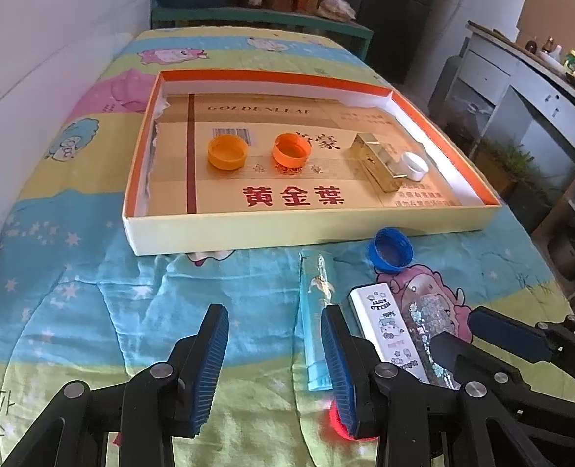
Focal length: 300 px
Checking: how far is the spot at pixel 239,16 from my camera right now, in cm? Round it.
The spot at pixel 239,16 has a depth from the camera of 82 cm.
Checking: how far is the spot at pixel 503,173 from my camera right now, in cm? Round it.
The spot at pixel 503,173 has a depth from the camera of 107 cm.
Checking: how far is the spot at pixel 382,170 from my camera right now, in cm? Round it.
The spot at pixel 382,170 has a depth from the camera of 25 cm.
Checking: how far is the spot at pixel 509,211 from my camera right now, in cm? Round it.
The spot at pixel 509,211 has a depth from the camera of 29 cm.
